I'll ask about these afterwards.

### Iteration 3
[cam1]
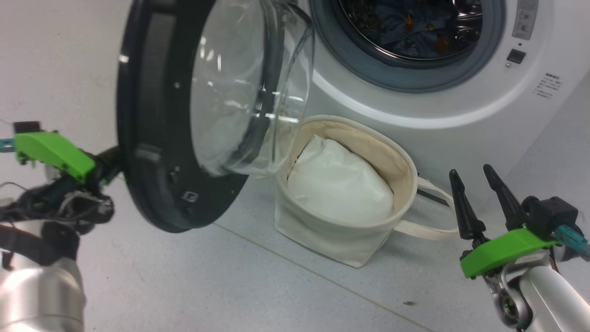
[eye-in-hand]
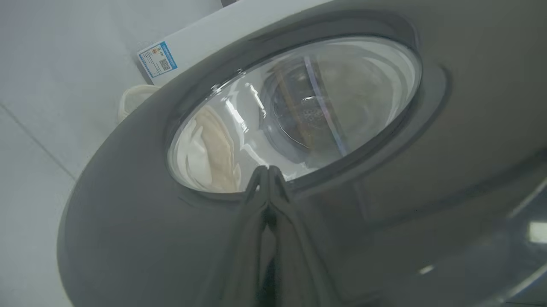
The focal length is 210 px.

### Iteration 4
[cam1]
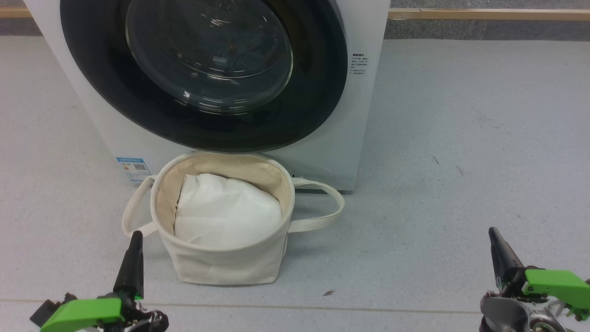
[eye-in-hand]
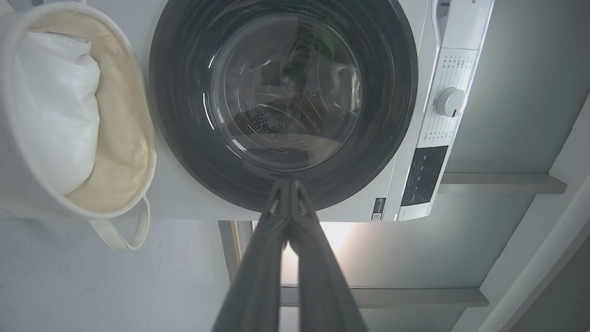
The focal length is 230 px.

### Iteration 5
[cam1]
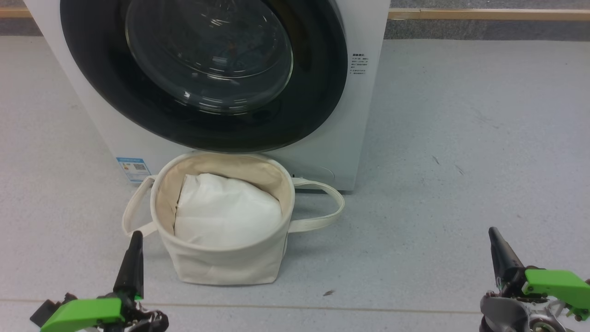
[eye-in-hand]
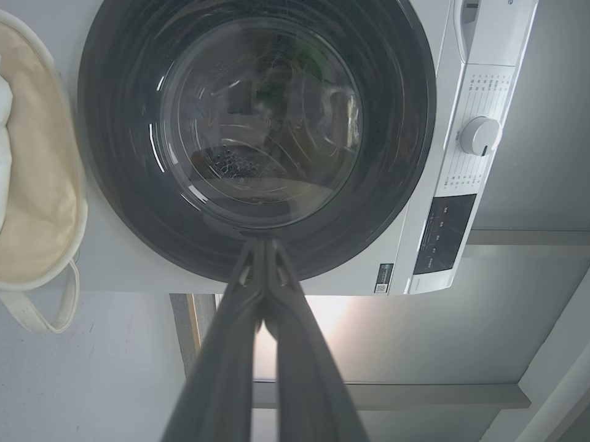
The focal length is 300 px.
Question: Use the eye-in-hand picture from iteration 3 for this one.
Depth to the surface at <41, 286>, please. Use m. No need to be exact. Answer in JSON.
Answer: {"estimate_m": 0.41}

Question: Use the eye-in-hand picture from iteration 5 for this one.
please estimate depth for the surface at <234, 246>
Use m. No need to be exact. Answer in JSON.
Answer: {"estimate_m": 0.49}

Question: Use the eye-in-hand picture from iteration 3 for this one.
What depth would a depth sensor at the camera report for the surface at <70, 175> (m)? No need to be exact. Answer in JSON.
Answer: {"estimate_m": 0.47}

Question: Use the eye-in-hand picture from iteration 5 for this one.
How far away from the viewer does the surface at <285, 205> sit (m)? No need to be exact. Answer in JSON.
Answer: {"estimate_m": 0.50}

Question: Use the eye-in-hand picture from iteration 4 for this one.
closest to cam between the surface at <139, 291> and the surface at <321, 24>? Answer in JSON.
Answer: {"estimate": "surface at <321, 24>"}

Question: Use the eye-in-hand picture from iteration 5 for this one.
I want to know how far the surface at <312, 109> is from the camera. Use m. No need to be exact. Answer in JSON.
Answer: {"estimate_m": 0.45}

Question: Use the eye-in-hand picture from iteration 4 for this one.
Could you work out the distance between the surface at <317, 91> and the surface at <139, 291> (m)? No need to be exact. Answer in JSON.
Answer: {"estimate_m": 0.85}

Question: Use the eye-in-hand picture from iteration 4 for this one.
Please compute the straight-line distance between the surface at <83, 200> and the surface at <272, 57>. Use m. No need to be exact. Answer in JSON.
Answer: {"estimate_m": 0.40}

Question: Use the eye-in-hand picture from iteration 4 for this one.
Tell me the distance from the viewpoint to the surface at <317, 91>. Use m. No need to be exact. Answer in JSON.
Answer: {"estimate_m": 0.46}

